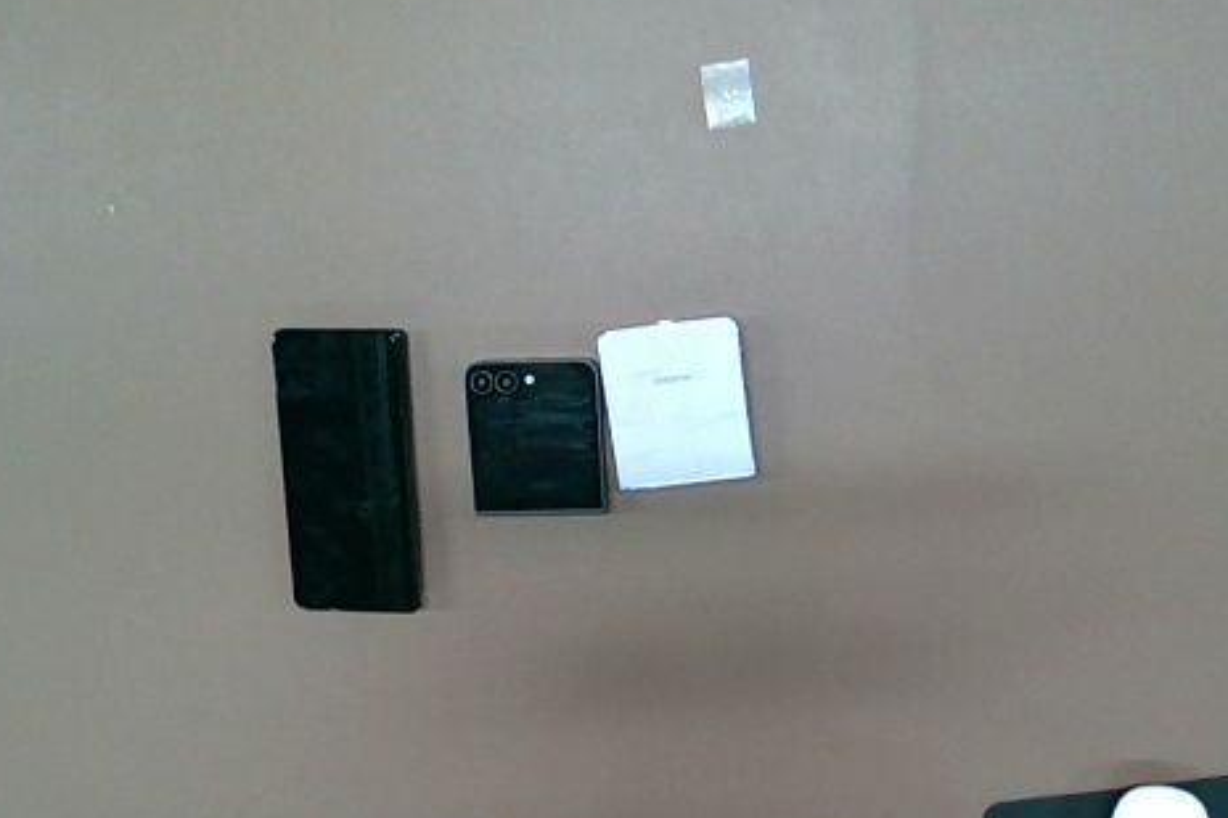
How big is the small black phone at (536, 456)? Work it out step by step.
True size ~ 8.2 cm
Edge pixels: (532, 357), (539, 511)
Size in pixels = sqrt((539 - 532)**2 + (511 - 357)**2) = 154 px
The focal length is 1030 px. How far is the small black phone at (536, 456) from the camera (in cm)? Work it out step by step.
Distance from the camera = focal length * true size / size in pixels = 1030 * 8.2 / 154 = 54.8 cm
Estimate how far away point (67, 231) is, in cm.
54.1
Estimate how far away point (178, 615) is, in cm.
59.8
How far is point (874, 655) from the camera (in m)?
0.584
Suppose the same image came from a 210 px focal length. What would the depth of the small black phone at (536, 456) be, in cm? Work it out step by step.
Distance from the camera = focal length * true size / size in pixels = 210 * 8.2 / 154 = 11.2 cm
